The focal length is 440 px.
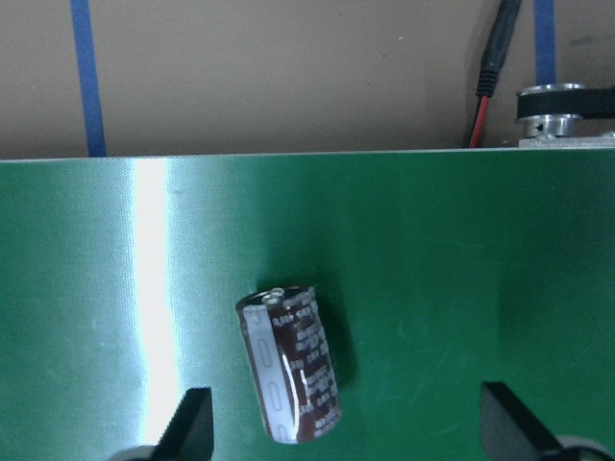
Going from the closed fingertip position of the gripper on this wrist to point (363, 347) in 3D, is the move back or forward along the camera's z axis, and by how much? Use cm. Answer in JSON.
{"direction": "forward", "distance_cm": 2.4}

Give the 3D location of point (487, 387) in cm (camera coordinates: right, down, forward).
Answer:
(5.5, 5.1, 14.0)

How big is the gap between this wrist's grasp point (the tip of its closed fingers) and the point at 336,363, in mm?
26

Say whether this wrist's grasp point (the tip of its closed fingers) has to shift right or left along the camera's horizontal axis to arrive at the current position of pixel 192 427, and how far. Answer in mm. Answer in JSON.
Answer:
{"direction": "left", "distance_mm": 44}

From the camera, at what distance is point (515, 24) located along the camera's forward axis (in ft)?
0.74

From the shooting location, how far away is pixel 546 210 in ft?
0.57

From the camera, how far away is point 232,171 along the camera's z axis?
0.18 m

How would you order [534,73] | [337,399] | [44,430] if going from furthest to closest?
[534,73] → [44,430] → [337,399]

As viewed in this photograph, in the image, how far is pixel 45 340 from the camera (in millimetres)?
193

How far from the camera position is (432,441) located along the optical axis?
18.5 centimetres

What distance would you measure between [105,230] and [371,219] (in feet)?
0.36

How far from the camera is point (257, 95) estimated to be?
239 mm

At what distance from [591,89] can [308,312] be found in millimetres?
149

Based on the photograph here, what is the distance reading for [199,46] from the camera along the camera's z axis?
0.24m

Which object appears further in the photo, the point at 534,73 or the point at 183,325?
the point at 534,73

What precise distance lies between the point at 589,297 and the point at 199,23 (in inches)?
8.92

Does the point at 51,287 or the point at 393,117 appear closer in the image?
the point at 51,287

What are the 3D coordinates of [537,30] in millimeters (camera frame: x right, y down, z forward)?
(115, -101, 227)

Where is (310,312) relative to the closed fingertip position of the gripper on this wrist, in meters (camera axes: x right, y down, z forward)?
(-0.012, -0.028, 0.007)

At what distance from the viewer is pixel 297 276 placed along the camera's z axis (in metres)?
0.18

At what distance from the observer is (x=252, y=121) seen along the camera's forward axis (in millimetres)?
241

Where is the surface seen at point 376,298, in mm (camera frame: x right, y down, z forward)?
(26, 29, 181)

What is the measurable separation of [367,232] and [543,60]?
0.14 m

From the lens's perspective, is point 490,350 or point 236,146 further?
point 236,146

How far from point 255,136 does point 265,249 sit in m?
0.08

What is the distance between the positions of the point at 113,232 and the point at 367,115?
0.14 meters

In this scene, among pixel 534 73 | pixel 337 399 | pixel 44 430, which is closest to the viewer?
pixel 337 399
